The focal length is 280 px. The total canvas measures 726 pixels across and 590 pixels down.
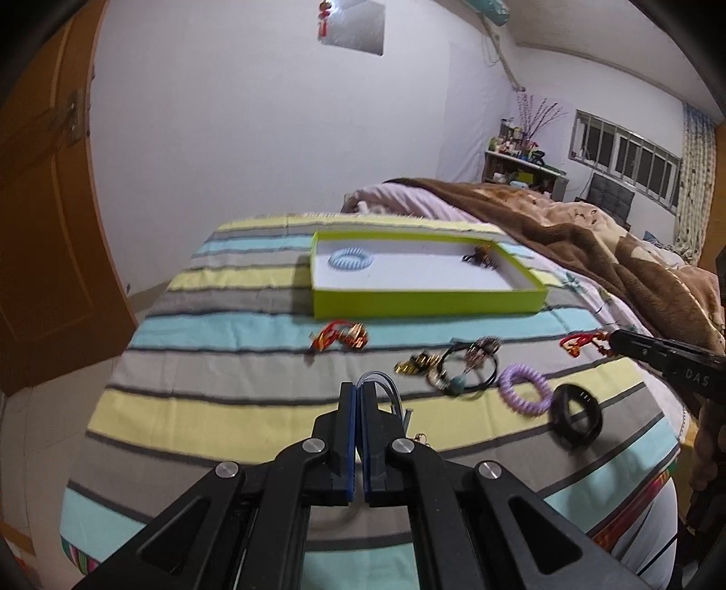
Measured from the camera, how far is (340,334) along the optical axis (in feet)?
0.805

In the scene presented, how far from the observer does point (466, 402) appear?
0.655ft

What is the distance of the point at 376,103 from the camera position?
1.231 meters

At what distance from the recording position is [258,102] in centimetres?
91.5

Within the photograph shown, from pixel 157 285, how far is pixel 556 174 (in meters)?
2.926

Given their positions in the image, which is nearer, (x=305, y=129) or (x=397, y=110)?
(x=305, y=129)

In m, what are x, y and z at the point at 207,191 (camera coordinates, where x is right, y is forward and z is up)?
(-0.689, 1.027, 0.567)

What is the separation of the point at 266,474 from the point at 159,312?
278 millimetres

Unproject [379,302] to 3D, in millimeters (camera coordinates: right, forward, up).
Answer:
(18, 260, 14)

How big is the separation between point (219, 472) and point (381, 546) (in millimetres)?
111

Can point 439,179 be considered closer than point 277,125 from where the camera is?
No

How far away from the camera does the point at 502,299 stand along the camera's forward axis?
27.9 cm

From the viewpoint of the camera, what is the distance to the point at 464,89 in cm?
147.8

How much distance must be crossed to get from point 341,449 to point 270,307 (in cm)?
22.1

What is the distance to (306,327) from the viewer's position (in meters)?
0.257

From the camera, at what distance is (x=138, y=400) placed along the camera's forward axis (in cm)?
16.8

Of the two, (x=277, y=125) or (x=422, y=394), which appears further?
(x=277, y=125)

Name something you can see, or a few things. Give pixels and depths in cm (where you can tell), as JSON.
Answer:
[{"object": "green tray", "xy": [426, 305], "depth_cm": 27.0}, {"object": "black beaded hair tie", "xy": [467, 370]}, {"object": "light blue spiral tie", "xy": [350, 259]}, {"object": "purple spiral tie", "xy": [523, 390]}, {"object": "black band", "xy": [576, 415]}, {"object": "brown clip", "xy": [480, 256], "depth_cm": 38.5}]
